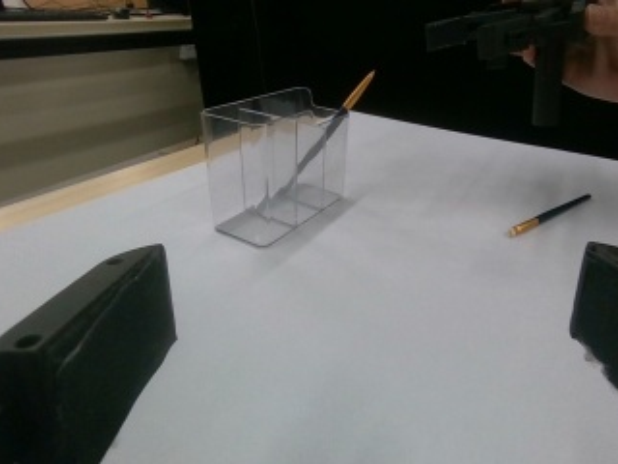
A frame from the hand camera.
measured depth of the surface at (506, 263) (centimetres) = 32.3
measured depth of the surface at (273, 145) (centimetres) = 30.6
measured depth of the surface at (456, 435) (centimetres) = 19.5
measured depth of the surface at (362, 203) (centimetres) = 41.3
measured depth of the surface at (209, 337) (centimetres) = 25.2
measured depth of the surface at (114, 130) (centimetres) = 164.7
